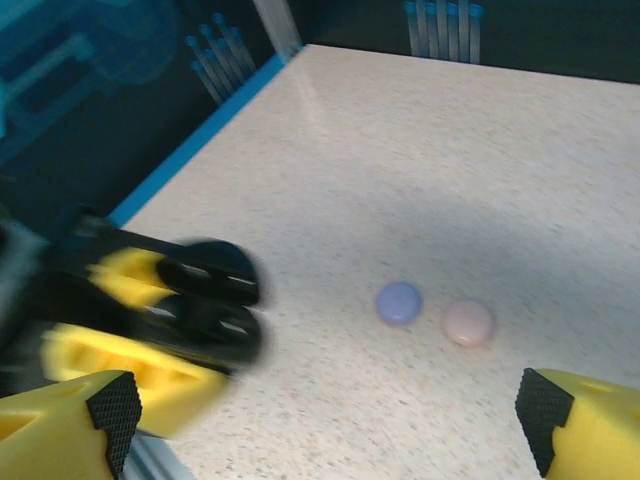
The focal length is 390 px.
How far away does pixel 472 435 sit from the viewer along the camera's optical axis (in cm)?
35.1

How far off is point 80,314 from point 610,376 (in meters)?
0.410

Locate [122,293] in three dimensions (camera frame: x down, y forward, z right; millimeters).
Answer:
(19, 148, -76)

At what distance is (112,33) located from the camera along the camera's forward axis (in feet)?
2.090

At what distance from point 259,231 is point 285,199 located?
65 mm

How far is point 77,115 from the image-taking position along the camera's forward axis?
64.5 cm

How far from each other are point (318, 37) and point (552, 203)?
0.606 m

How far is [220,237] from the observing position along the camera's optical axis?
0.598m

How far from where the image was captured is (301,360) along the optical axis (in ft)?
1.457

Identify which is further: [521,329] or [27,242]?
[521,329]

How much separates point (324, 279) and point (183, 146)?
0.474 metres

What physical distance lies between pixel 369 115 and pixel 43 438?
64.8cm

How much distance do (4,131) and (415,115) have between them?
24.64 inches

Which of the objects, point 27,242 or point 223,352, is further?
point 27,242

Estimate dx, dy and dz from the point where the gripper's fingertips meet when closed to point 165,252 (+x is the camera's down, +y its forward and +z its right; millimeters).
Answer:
(-31, 64, -64)

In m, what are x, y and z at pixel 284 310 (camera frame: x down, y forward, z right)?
(0.083, 0.488, -0.046)

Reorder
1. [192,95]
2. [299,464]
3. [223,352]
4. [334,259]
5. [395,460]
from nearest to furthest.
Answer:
[223,352] → [395,460] → [299,464] → [334,259] → [192,95]

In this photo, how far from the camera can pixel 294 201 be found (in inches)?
23.26

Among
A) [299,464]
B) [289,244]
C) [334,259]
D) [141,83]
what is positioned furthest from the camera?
[141,83]

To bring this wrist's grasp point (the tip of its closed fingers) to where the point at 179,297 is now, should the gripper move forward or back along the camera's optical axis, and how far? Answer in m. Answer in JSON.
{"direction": "forward", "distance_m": 0.049}

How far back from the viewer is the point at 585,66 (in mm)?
538

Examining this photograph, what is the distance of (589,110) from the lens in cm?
51.4

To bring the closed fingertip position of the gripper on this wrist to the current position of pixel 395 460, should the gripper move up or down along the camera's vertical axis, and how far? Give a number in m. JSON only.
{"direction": "down", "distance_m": 0.165}

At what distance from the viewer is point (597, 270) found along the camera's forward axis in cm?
39.7

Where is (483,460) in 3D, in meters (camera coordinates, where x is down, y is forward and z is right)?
(0.189, 0.338, 0.141)

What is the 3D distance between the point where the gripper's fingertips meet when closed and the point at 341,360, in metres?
0.349

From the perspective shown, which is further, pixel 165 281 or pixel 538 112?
pixel 538 112
